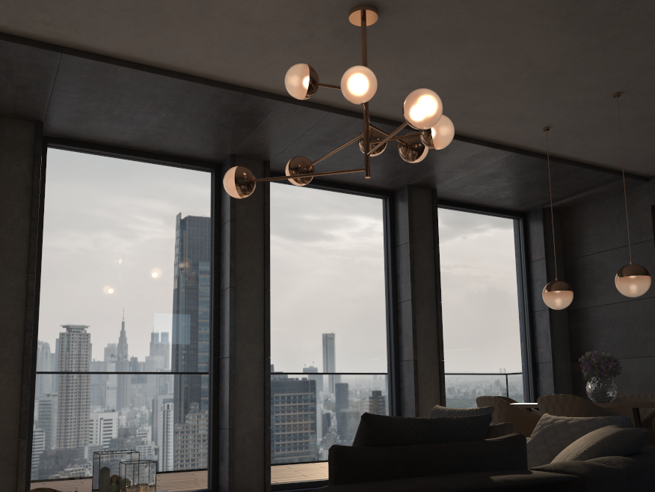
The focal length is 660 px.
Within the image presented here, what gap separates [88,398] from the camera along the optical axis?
5259 millimetres

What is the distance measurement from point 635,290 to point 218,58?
10.7ft

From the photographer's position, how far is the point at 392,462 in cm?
199

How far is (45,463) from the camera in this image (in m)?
5.01

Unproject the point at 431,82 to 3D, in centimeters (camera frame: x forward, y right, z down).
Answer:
(482, 74, -116)

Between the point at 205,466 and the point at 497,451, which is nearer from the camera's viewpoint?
the point at 497,451

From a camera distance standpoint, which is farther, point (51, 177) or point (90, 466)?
point (51, 177)

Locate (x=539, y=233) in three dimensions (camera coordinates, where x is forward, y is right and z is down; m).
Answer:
(7.73, 2.49, -0.15)

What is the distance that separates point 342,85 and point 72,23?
1763mm

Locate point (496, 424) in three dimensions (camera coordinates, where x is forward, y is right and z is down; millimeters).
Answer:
(3489, 916, 965)

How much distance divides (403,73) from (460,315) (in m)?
3.34

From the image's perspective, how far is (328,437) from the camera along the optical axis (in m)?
6.17

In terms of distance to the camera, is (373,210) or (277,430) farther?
(373,210)

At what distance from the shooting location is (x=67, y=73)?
453 centimetres

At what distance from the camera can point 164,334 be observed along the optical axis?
5654mm

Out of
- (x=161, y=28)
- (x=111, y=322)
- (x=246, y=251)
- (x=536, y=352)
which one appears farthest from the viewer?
(x=536, y=352)

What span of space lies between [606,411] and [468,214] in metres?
3.86

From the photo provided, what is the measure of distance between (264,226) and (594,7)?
3206 millimetres

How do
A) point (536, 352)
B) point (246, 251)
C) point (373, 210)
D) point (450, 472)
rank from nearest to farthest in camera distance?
1. point (450, 472)
2. point (246, 251)
3. point (373, 210)
4. point (536, 352)

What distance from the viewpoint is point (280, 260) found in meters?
6.33

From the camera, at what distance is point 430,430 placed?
84.7 inches

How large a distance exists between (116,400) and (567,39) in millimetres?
4281

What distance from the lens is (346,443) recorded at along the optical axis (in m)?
6.24
